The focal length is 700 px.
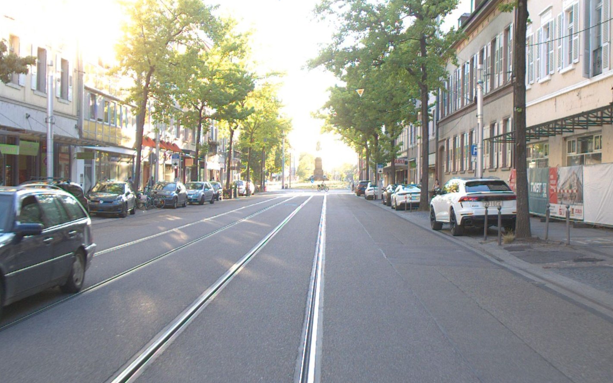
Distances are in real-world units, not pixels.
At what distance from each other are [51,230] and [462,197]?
1429 cm

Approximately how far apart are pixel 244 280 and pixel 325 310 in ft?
9.03

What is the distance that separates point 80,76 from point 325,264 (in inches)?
1185

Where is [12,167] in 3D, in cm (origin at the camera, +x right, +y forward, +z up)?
(-1453, 3539, 114)

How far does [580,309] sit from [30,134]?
82.5ft

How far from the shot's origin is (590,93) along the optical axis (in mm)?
24119

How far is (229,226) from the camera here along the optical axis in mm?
23436

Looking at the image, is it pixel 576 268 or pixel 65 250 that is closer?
pixel 65 250

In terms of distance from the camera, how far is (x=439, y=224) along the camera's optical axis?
23674 millimetres

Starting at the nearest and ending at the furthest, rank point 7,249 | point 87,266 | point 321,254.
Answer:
point 7,249 < point 87,266 < point 321,254

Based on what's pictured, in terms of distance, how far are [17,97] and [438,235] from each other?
67.6 ft

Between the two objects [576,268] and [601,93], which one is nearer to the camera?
[576,268]

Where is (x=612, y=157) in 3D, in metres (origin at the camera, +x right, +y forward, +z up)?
(9.94, 22.16, 1.06)

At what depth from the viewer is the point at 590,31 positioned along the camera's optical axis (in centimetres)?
2393

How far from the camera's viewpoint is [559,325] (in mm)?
7638

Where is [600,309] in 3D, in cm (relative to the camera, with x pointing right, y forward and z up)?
(379, 883, -145)

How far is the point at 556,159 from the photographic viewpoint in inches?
1088

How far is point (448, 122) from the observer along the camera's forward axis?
52675 millimetres

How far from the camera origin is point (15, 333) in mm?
7096

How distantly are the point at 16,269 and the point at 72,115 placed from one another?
32521mm

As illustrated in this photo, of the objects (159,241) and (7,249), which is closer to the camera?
(7,249)

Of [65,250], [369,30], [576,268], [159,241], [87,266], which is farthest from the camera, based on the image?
[369,30]

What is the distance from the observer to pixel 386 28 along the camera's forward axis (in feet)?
118
